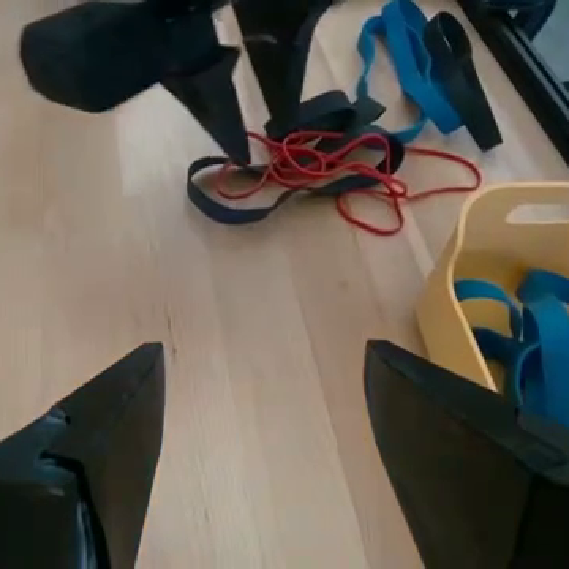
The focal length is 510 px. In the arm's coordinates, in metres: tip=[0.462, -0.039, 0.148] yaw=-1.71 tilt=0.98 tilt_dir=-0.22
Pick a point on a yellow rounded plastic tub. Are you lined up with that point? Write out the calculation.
Yellow rounded plastic tub: pixel (527, 253)
Where the gripper would land if lowered vertically: (192, 513)
Offset right in the image ≈ 0.185 m
Offset up in the image ≈ 0.135 m
Image right, in the arm's axes = (cos(yaw), sin(yaw)) = (cos(-1.71), sin(-1.71)) = (-0.139, -0.990)
Image up, in the arm's axes = (-sin(yaw), cos(yaw)) = (0.990, -0.139)
Move = offset right × image right + offset up × image up = 0.185 × (-0.139, -0.990) + 0.135 × (0.990, -0.139) = (0.108, -0.202) m
New position = tip + move = (0.462, -0.039) + (0.108, -0.202) = (0.570, -0.241) m
Length of the move = √(0.108² + (-0.202)²) = 0.229 m
Lined up (within 0.02 m)? 0.229 ≥ 0.02, so no
